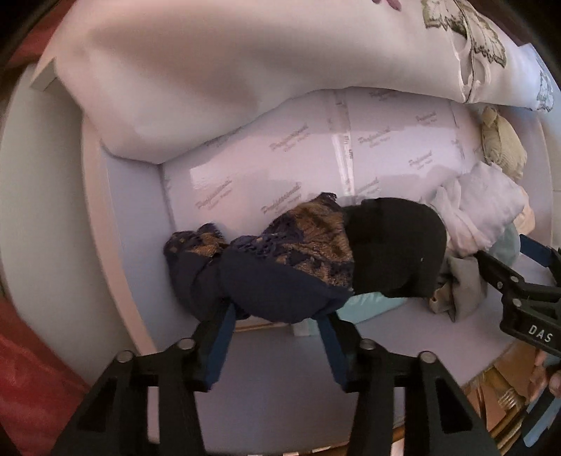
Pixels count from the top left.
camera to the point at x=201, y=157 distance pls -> 0.141 meters
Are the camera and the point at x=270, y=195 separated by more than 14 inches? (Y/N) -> N
